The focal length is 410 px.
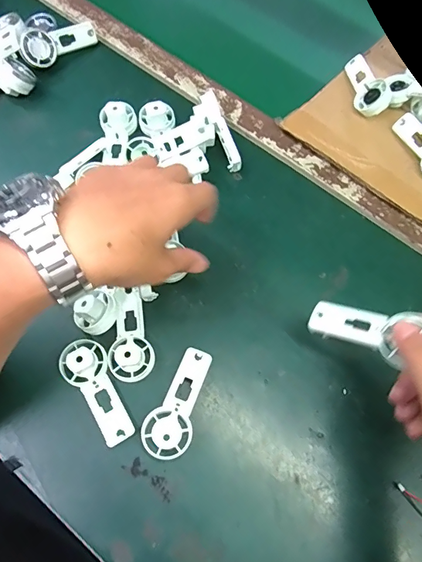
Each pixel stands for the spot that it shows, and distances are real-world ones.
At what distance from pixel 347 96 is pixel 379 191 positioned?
13.5cm

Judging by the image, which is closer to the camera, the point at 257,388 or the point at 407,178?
the point at 257,388

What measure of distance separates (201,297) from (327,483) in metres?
0.194

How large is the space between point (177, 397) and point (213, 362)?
5.1 cm

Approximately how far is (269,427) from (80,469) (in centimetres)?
16.1

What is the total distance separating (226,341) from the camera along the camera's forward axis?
0.381 metres

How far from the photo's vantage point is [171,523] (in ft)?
1.064

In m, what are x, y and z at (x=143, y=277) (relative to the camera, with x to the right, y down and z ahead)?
(-0.045, -0.003, 0.270)

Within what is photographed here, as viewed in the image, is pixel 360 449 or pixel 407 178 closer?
pixel 360 449

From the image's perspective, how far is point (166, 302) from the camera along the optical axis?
0.391 metres

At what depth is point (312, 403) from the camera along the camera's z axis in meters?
0.361

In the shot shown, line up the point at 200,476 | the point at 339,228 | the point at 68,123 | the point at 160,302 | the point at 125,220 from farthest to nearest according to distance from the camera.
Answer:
the point at 68,123 → the point at 339,228 → the point at 160,302 → the point at 200,476 → the point at 125,220

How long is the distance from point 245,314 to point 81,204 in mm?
199

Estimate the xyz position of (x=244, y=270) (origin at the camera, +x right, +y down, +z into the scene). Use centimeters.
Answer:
(3.3, -1.0, 40.7)

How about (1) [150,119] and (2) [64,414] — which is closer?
(2) [64,414]

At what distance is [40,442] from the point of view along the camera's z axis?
13.43 inches

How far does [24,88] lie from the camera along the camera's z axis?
461 millimetres

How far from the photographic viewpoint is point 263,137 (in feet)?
1.541

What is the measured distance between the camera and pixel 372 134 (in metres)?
0.471

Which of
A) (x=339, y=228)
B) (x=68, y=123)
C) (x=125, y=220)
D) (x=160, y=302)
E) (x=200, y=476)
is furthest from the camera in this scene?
(x=68, y=123)

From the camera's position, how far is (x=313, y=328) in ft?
1.091

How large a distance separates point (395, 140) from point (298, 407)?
32.2 cm

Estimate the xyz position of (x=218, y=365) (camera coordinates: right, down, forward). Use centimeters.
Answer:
(0.7, 7.8, 37.2)
